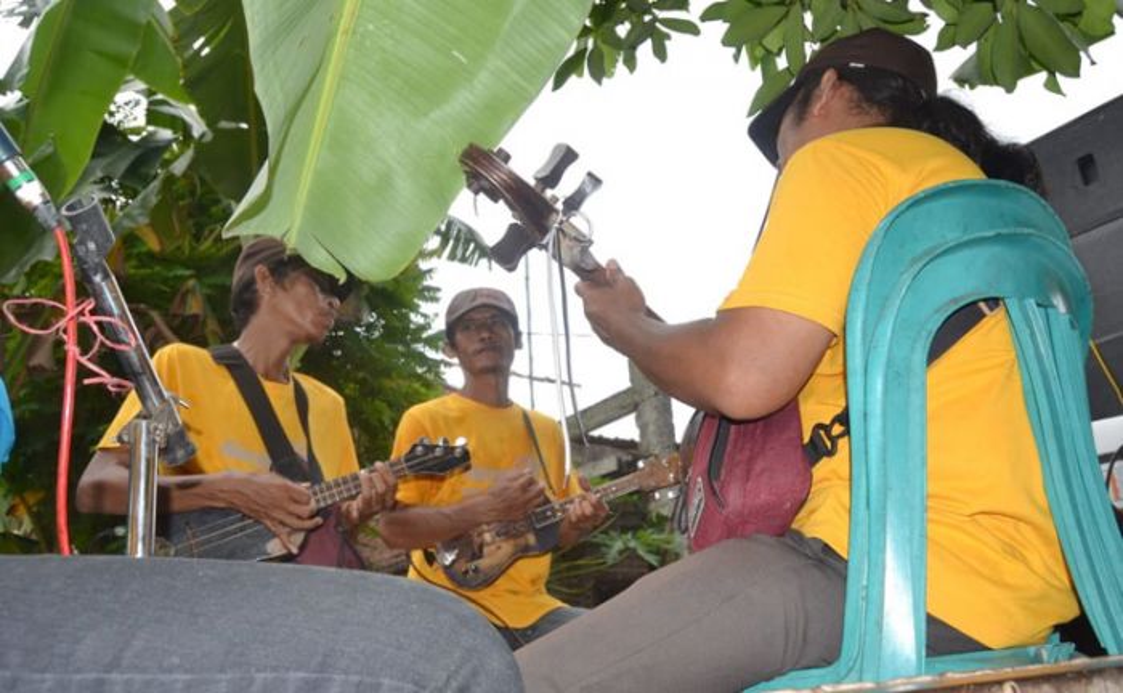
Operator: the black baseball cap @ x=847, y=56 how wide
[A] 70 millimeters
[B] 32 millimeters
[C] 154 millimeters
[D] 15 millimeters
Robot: C
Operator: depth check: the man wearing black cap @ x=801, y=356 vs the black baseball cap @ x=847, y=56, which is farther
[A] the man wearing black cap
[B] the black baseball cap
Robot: B
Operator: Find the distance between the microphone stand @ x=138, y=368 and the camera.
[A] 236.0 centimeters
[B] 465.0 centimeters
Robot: A
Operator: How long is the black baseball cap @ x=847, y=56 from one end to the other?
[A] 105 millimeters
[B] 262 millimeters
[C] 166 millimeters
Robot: B
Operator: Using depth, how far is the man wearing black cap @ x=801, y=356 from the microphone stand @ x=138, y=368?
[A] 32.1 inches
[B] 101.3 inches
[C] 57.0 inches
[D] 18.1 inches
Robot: A
